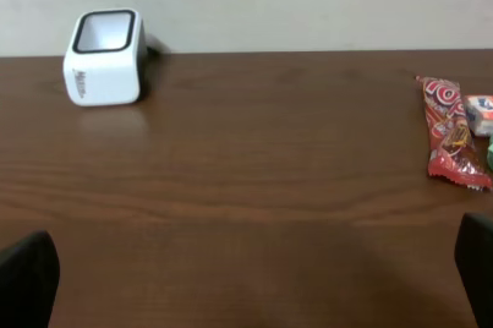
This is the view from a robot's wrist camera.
What's the approach-axis offset to the snack bar wrapper located at (454,163) from the fingertips (inches)?
8.7 inches
What left-right shift would put the TCP in line with the snack bar wrapper located at (454,163) (inches)?
right: 7.0 inches
